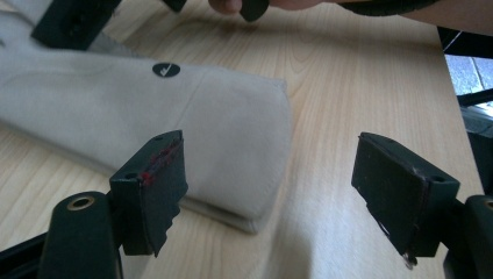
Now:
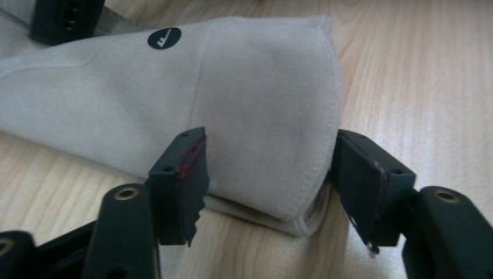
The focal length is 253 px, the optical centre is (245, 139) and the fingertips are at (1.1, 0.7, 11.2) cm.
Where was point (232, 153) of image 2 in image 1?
[206, 162]
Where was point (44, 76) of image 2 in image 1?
[51, 78]
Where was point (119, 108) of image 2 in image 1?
[115, 115]
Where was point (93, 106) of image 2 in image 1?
[92, 110]
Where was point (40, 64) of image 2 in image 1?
[47, 67]
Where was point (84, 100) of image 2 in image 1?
[84, 104]
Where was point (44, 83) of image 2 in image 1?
[50, 84]
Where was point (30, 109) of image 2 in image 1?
[35, 106]
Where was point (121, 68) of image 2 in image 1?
[126, 85]
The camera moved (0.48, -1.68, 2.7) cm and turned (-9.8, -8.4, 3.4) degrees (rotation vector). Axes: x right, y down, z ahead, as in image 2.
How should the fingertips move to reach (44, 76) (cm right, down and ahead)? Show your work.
Same point in image 1: (51, 78)
Lens distortion: small
With the camera's turn undone = (51, 78) rotated by (9.8, 8.4, -3.4) degrees = (92, 49)
Shift in x = 92 - 44 = 48 px
Pixels from centre = 92 - 245 = -153 px
Depth = (focal length × move right - pixels from centre × move ahead) / shift = (253 × 0.48 - (-153) × 2.7) / 48 = (121.44 - (-413.1)) / 48 = 534.54 / 48 = 11.1 cm
Right of the camera = (x - centre x) × depth / focal length = (44 - 245) × 11.1 / 253 = -8.8 cm
Down from the camera = (y - centre y) × depth / focal length = (76 - 139) × 11.1 / 253 = -2.8 cm
From the fingertips = (right, down, depth) - fingertips = (-8.8, -2.8, 11.1) - (1.1, 0.7, 11.2) = (-9.9, -3.5, -0.1) cm
Between the fingers? no
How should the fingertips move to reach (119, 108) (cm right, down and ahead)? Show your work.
Same point in image 1: (115, 115)
Lens distortion: small
With the camera's turn undone = (115, 115) rotated by (9.8, 8.4, -3.4) degrees = (154, 80)
Shift in x = 154 - 119 = 35 px
Pixels from centre = 154 - 245 = -91 px
Depth = (focal length × move right - pixels from centre × move ahead) / shift = (253 × 0.48 - (-91) × 2.7) / 35 = (121.44 - (-245.7)) / 35 = 367.14 / 35 = 10.5 cm
Right of the camera = (x - centre x) × depth / focal length = (119 - 245) × 10.5 / 253 = -5.2 cm
Down from the camera = (y - centre y) × depth / focal length = (108 - 139) × 10.5 / 253 = -1.3 cm
From the fingertips = (right, down, depth) - fingertips = (-5.2, -1.3, 10.5) - (1.1, 0.7, 11.2) = (-6.3, -2.0, -0.7) cm
Between the fingers? no
